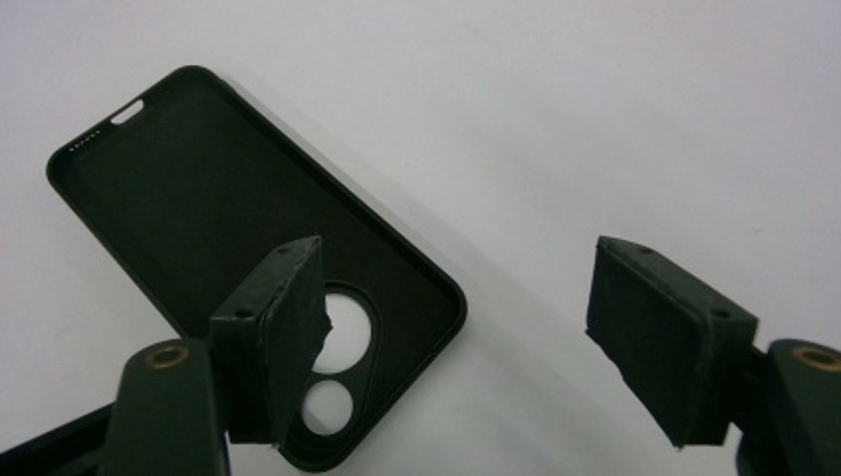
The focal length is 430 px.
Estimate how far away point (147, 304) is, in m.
0.16
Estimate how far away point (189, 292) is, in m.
0.16
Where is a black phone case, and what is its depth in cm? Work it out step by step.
Position in the image: (193, 189)
Edge pixels: (177, 328), (330, 175)
Apparent size = sqrt((330 - 177)^2 + (328 - 175)^2) = 216 px
True size ≈ 8.0 cm
Depth = focal length * true size / apparent size = 430 * 8.0 / 216 = 15.9 cm
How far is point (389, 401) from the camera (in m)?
0.15
